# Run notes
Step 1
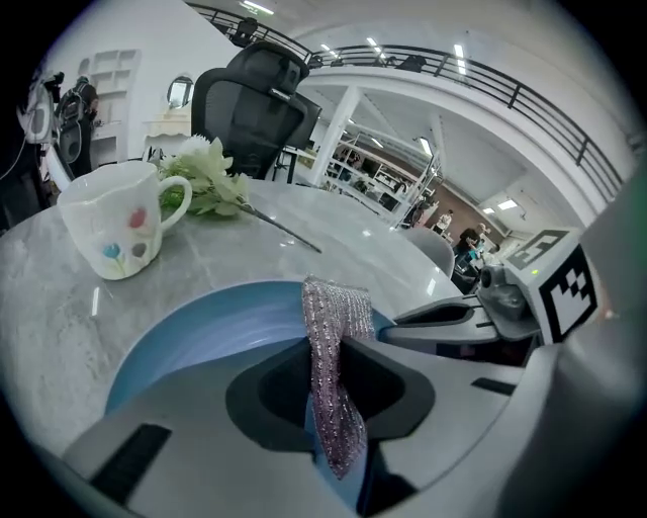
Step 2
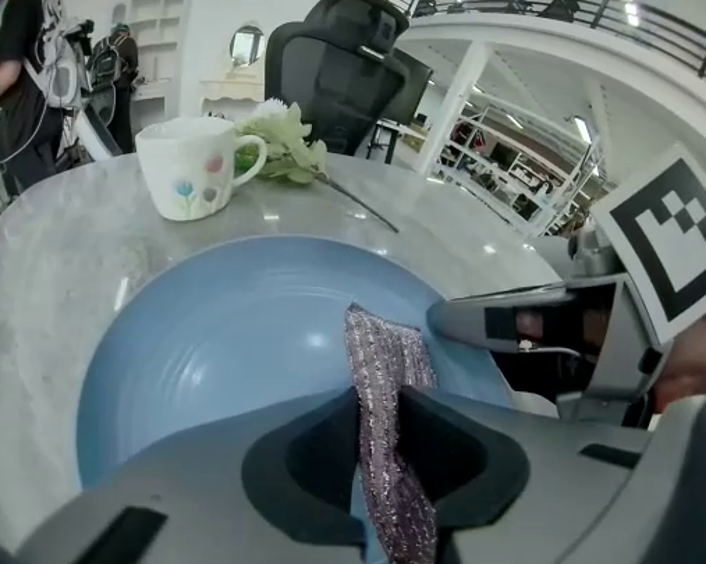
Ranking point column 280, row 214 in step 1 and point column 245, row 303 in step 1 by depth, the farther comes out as point column 280, row 214 in step 1.
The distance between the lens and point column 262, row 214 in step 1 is 0.22 meters.
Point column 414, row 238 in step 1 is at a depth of 0.65 meters.
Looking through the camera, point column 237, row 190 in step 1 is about 0.19 meters away.
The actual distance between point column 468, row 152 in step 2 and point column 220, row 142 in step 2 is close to 3.29 meters.
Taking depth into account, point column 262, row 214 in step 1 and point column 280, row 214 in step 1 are 0.07 meters apart.
